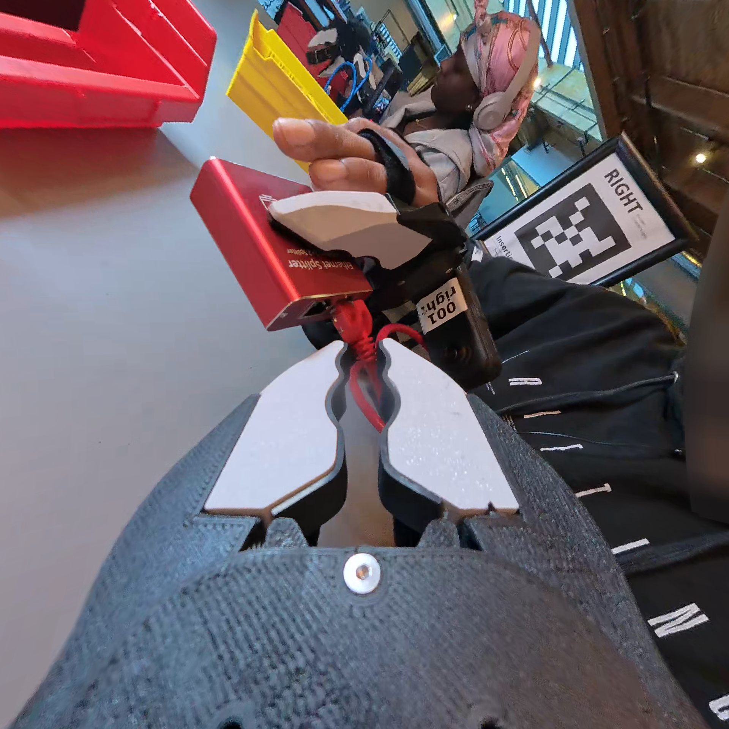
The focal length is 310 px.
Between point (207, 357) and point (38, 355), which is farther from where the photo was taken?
point (207, 357)

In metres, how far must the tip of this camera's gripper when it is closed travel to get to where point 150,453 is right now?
0.14

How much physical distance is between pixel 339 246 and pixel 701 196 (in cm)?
592.7

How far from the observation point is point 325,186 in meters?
0.14

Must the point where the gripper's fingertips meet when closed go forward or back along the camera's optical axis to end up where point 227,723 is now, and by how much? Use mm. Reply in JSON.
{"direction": "back", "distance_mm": 108}

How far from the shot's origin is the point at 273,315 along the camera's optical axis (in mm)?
111

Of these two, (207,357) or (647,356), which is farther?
(647,356)

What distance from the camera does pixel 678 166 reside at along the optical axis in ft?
13.27

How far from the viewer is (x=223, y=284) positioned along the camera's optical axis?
0.906 ft

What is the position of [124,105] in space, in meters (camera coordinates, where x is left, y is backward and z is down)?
(0.185, -0.236, -0.199)

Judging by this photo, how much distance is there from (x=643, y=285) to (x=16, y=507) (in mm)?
6106

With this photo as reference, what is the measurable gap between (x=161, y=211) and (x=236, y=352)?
142mm

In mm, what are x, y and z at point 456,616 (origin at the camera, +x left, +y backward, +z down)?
(-14, -45, 37)

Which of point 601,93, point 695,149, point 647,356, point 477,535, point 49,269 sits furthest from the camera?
point 601,93

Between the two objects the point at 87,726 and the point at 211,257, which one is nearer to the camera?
the point at 87,726

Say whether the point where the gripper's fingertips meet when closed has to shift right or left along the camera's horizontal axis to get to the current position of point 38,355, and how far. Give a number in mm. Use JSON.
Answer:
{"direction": "left", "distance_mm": 167}

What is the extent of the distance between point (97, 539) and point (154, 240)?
21.2 centimetres

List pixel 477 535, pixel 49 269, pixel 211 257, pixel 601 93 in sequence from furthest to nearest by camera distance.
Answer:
pixel 601 93
pixel 211 257
pixel 49 269
pixel 477 535

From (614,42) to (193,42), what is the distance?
5.73 meters

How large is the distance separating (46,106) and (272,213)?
0.21 m

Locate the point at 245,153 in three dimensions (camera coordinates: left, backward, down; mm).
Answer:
(165, -427, -294)

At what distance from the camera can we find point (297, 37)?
3.351ft

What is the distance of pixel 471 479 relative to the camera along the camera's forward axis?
69mm

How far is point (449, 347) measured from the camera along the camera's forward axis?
8.65 inches

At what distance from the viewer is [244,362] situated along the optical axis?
0.25m

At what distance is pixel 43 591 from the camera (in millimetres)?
122

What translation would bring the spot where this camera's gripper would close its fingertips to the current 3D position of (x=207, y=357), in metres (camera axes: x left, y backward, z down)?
(0.117, -0.084, 0.004)
